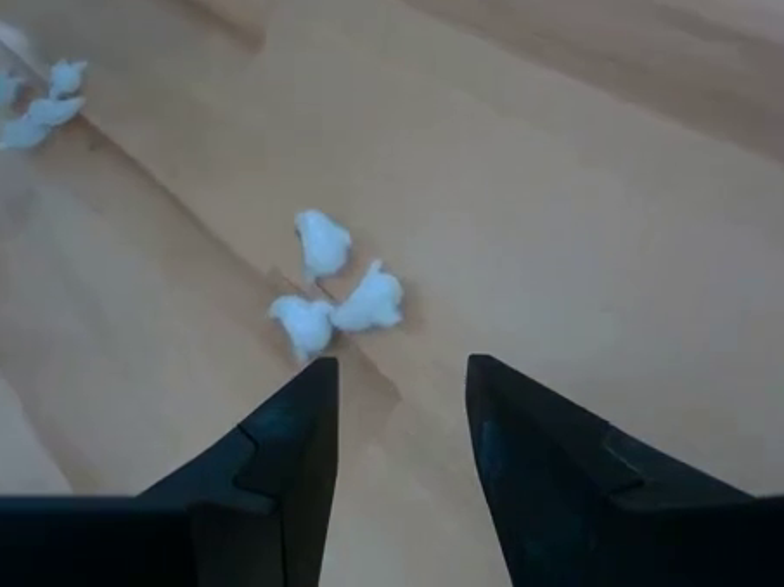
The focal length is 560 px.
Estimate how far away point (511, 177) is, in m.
0.174
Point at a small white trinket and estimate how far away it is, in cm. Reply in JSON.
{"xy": [302, 316], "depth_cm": 19.4}
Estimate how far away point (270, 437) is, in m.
0.071
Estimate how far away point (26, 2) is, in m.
0.347
